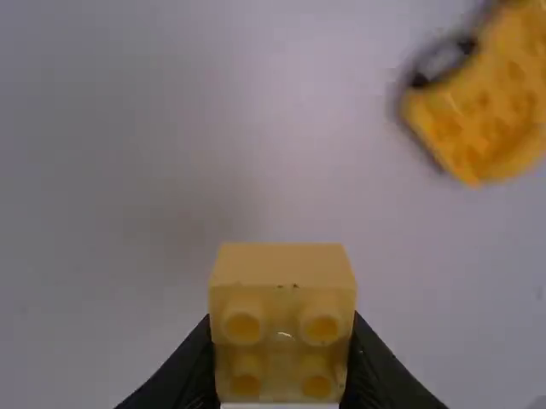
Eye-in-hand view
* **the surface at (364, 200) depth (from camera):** 174 millimetres
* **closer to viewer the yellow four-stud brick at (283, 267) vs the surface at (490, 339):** The yellow four-stud brick at (283, 267)
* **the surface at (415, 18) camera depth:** 145 millimetres
